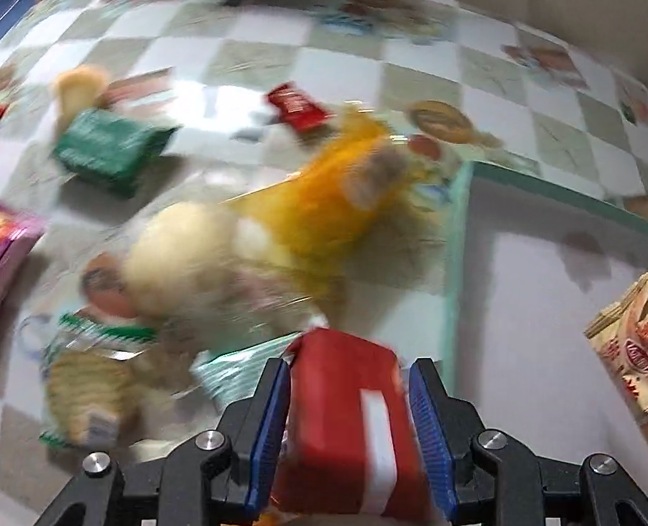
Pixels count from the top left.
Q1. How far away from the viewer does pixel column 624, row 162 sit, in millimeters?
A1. 271 mm

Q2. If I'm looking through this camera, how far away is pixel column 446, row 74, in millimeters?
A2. 278 mm

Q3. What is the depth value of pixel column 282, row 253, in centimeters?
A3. 19.7 cm

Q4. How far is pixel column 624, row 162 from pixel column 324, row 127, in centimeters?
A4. 28.5 cm

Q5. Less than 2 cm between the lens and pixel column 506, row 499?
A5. No

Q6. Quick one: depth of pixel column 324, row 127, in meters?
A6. 0.244 m

